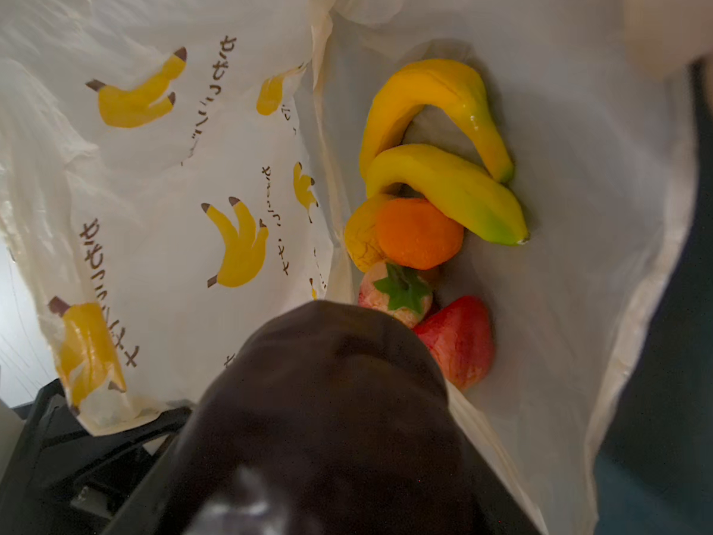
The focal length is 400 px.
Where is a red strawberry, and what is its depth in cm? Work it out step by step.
Position in the image: (453, 333)
Edges: (443, 308), (485, 373)
Span in the image = sqrt((485 - 443)^2 + (373 - 308)^2) = 77 px
Physical span: about 4.8 cm
Distance from the camera = focal length * physical span / span in the image = 400 * 4.8 / 77 = 24.9 cm
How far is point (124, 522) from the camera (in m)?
0.062
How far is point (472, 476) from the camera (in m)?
0.069
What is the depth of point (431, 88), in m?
0.242
